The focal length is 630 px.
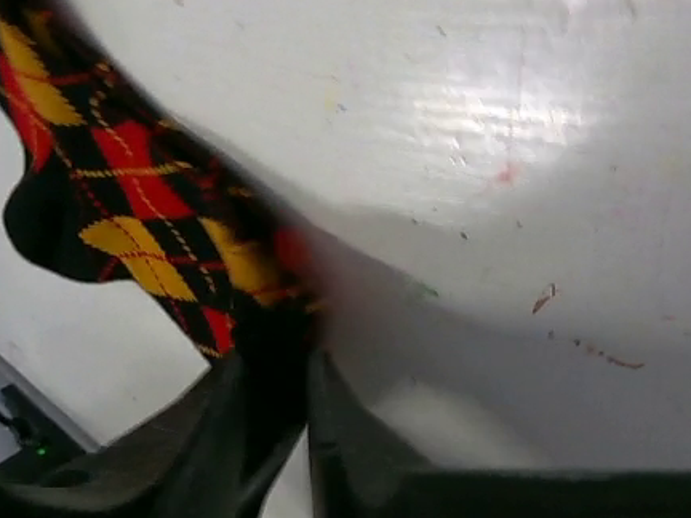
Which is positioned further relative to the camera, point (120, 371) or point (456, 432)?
point (120, 371)

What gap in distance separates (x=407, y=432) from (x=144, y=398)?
0.607 ft

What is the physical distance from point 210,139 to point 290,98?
40 millimetres

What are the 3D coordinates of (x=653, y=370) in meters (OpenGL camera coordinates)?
(0.058, -0.021, -0.122)

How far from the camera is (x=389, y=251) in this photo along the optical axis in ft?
0.513

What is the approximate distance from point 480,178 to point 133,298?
0.625 ft

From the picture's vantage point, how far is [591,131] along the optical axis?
0.368ft

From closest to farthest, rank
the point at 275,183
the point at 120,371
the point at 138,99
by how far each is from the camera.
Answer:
the point at 275,183 → the point at 138,99 → the point at 120,371

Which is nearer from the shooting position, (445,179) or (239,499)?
(445,179)

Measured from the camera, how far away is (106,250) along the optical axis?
0.247 metres

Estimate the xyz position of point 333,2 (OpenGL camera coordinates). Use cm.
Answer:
(-0.3, 5.5, -13.7)

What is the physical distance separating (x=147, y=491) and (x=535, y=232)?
0.090 meters

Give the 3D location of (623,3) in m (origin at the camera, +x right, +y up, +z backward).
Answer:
(0.043, 0.039, -0.101)

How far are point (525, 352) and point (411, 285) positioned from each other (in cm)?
3.1

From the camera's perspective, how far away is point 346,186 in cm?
15.7

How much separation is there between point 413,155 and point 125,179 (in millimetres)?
118

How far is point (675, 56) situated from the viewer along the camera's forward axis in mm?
99

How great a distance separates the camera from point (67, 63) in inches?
8.25

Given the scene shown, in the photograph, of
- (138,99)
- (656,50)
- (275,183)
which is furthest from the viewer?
(138,99)

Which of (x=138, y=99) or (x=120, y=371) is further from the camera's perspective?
(x=120, y=371)

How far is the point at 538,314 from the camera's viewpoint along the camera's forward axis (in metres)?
0.135

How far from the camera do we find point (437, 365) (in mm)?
161

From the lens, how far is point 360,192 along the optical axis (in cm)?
15.5
